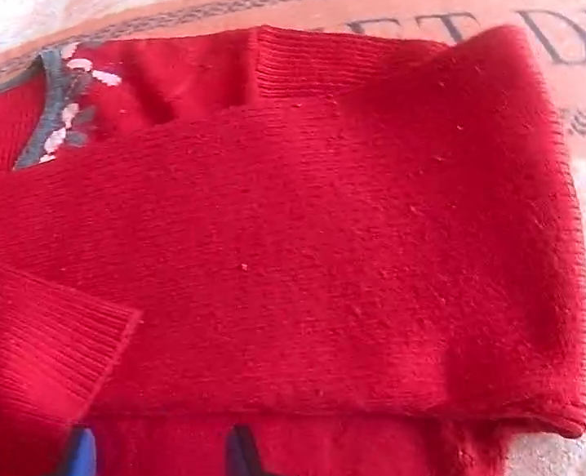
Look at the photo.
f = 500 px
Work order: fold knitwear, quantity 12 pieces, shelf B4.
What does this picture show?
A red knitted sweater lies with a sleeve folded across it on a surface that has an orange patch with large letters, with two gripper tips at the bottom edge.
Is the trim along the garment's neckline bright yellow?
No, it's grey.
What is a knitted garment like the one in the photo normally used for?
Wearing to keep warm.
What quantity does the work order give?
12 pieces
How much is the distance from the red sweater at (238,240) to pixel (432,458)?
9.1cm
